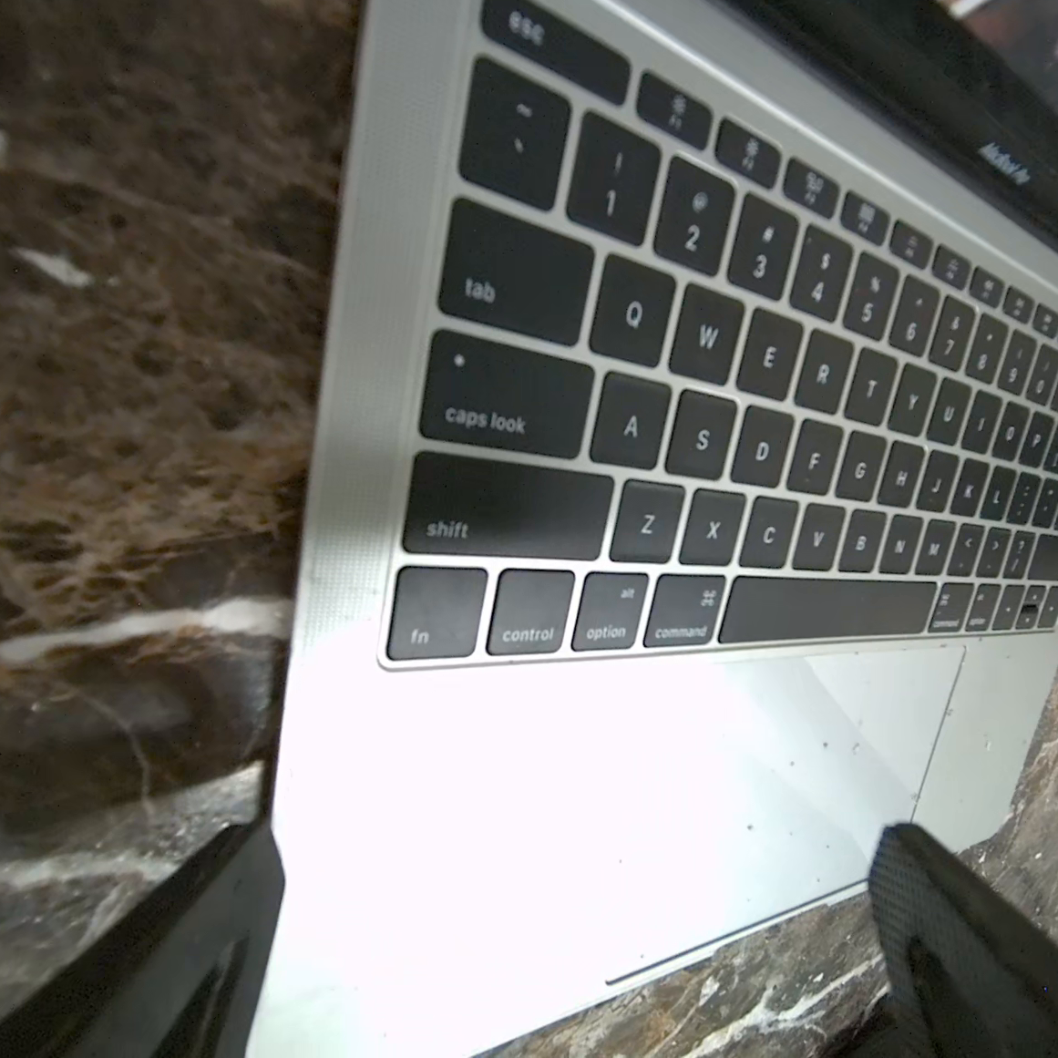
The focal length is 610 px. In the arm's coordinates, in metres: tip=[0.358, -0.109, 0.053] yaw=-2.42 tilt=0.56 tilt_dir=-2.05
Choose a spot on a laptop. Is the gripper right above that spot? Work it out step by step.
Laptop: pixel (757, 303)
Where the gripper would land: (489, 738)
Error right in the picture ≈ 0.062 m
Error up in the picture ≈ 0.078 m
Picture right, in the arm's axes = (cos(yaw), sin(yaw)) = (cos(-2.42), sin(-2.42)) = (-0.751, -0.661)
Picture up, in the arm's axes = (-sin(yaw), cos(yaw)) = (0.661, -0.751)
Move = error right × picture right + error up × picture up = 0.062 × (-0.751, -0.661) + 0.078 × (0.661, -0.751) = (0.005, -0.100) m
New position = tip + move = (0.358, -0.109) + (0.005, -0.100) = (0.363, -0.209) m
Distance to move = √(0.005² + (-0.100)²) = 0.100 m
Lined up (within 0.02 m)? 0.100 ≥ 0.02, so no
